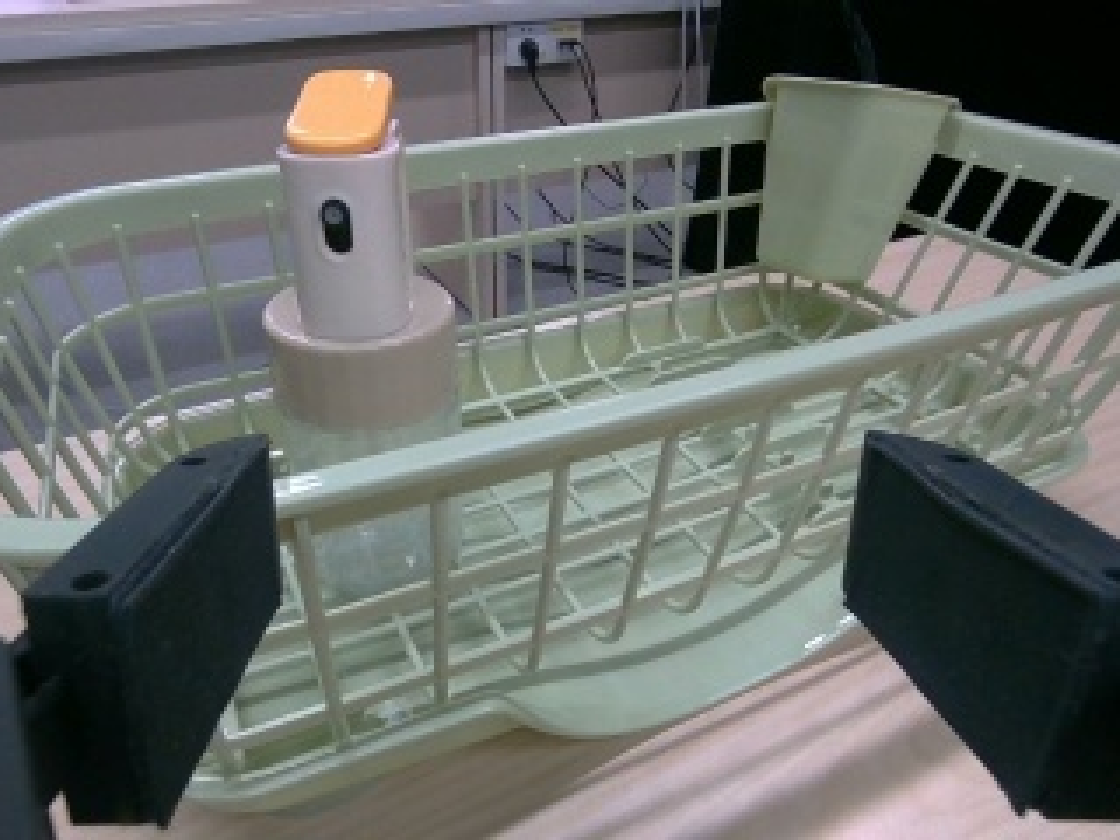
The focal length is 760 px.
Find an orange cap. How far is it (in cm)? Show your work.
Location: (341, 113)
Edges: (292, 112), (390, 112)
Apparent span = 390 - 292 = 98 px
Real span: about 2.6 cm
Distance = focal length * real span / apparent span = 760 * 2.6 / 98 = 20.2 cm
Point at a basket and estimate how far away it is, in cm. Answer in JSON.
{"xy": [589, 337], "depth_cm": 41.5}
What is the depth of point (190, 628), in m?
0.076
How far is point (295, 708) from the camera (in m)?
0.256
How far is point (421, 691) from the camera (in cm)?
23.2
